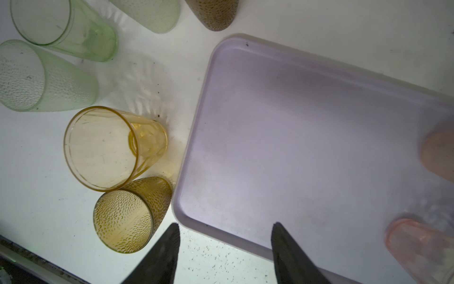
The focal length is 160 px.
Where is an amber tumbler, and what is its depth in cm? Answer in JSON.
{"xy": [128, 139], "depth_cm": 25.1}
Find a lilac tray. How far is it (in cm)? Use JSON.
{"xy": [308, 134], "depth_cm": 22.4}
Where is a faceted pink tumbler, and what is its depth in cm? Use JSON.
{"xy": [412, 235], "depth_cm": 19.7}
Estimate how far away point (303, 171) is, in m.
0.230
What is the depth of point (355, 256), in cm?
23.3
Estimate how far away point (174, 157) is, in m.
0.251
